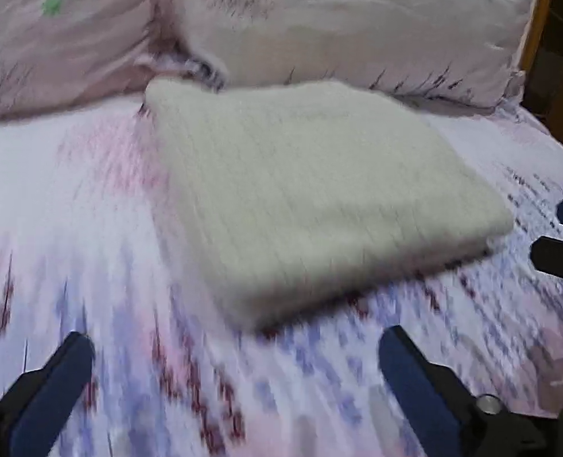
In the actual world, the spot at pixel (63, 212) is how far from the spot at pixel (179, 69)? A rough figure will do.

20 cm

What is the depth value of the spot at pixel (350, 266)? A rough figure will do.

17 cm

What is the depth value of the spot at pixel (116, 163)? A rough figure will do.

25 cm

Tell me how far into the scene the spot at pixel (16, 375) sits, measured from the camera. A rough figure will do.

12 cm

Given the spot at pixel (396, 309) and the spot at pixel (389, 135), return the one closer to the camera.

the spot at pixel (396, 309)

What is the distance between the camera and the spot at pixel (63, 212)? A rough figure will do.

21 cm

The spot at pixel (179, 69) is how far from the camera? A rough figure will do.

33 cm

